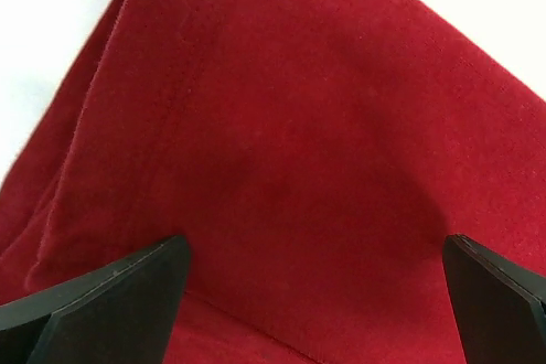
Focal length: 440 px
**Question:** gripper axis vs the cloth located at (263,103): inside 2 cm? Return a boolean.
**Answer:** False

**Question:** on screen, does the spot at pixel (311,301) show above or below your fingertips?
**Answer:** Below

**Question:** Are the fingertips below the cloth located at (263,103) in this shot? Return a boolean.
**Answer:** True

